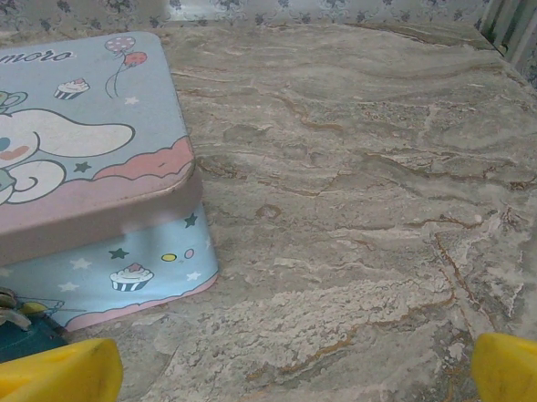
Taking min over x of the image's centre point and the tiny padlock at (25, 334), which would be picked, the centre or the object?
The object

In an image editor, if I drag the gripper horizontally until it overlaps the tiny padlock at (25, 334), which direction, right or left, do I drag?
Left

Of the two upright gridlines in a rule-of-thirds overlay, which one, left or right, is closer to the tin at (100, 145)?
Left

